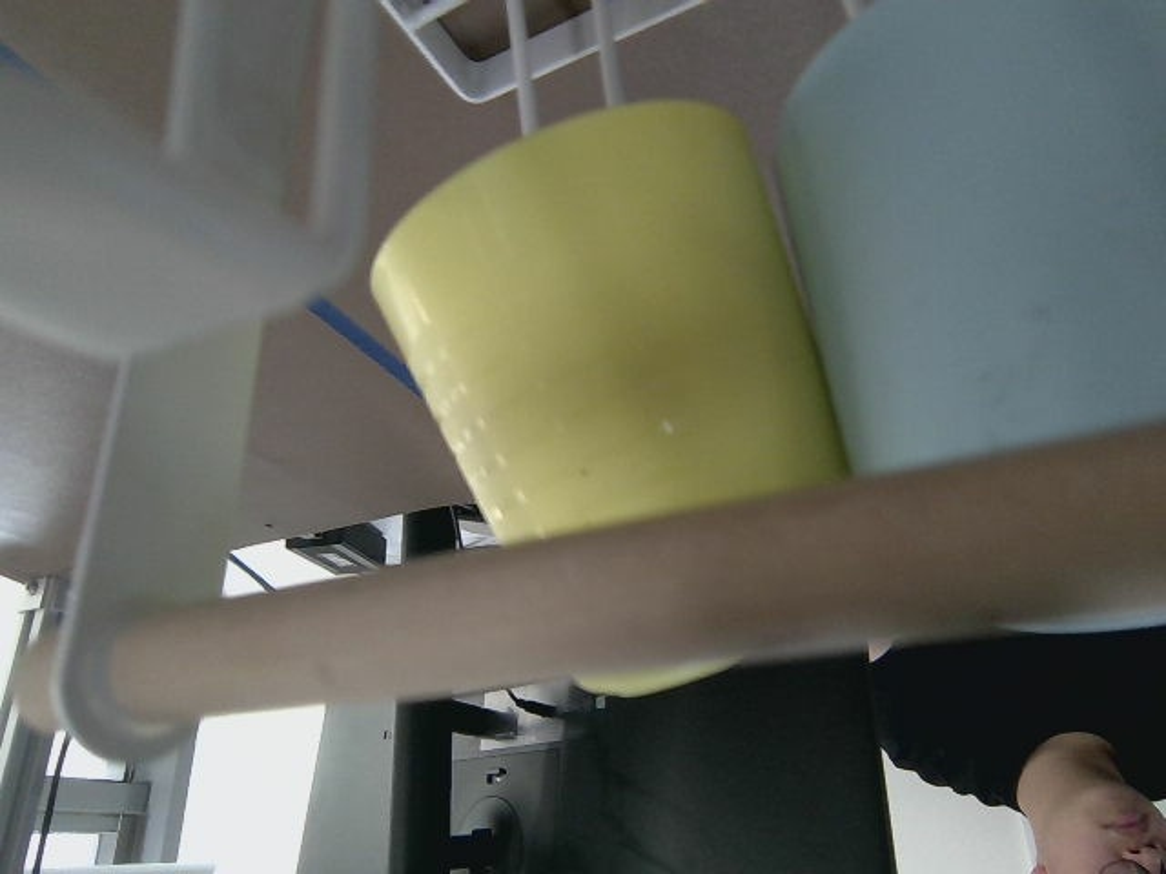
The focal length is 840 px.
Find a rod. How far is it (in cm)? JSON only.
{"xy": [1050, 532], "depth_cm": 5.6}
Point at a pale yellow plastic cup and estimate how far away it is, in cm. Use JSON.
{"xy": [589, 299], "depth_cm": 12.2}
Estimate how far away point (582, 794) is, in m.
0.541
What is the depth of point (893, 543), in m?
0.060
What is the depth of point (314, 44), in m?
0.216
